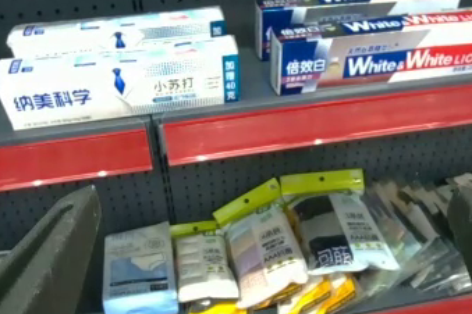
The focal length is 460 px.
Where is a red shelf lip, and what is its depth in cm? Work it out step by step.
Pixel: (220, 136)
Edges: (423, 91), (428, 128)
Size in pixels = √((428 - 423)² + (128 - 91)²) = 37 px
Actual size ≈ 3.8 cm
Depth = focal length · actual size / size in pixels = 460 · 3.8 / 37 = 47.2 cm
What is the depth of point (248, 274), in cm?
75.2
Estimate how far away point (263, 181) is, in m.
0.865
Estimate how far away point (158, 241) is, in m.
0.815
